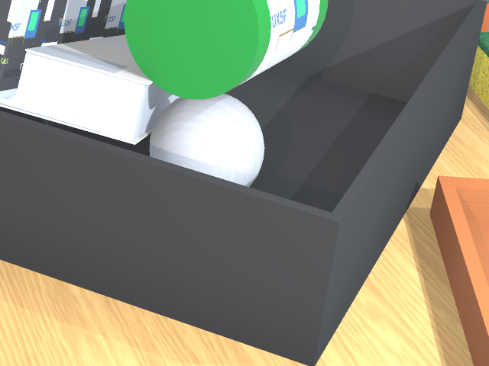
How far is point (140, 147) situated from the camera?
686mm

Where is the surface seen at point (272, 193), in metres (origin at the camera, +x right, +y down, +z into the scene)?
(0.014, 0.005, 0.661)

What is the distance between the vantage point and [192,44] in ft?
1.94

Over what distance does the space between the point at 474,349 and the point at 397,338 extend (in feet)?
0.11

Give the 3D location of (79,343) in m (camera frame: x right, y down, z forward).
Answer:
(-0.070, 0.068, 0.547)

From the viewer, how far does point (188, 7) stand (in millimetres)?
587

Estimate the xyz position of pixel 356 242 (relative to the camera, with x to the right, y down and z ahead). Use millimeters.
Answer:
(49, 26, 559)

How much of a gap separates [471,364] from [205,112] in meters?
0.17

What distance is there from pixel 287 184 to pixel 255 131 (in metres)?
0.06

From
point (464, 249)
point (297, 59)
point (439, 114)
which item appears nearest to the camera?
point (464, 249)

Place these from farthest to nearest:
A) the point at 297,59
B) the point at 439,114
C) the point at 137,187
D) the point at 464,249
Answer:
the point at 297,59
the point at 439,114
the point at 464,249
the point at 137,187

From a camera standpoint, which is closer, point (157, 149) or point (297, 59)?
point (157, 149)

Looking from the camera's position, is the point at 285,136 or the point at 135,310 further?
the point at 285,136

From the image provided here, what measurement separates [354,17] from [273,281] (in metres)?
0.26

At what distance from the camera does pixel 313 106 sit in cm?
74.7

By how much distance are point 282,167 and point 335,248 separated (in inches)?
6.72

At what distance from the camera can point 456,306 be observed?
1.966 feet

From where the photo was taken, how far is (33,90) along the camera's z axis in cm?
61.1

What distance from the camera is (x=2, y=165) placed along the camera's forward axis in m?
0.56

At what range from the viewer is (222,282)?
54.8cm

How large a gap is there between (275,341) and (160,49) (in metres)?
0.15

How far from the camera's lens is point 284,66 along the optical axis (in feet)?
2.57

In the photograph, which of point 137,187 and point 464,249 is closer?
point 137,187
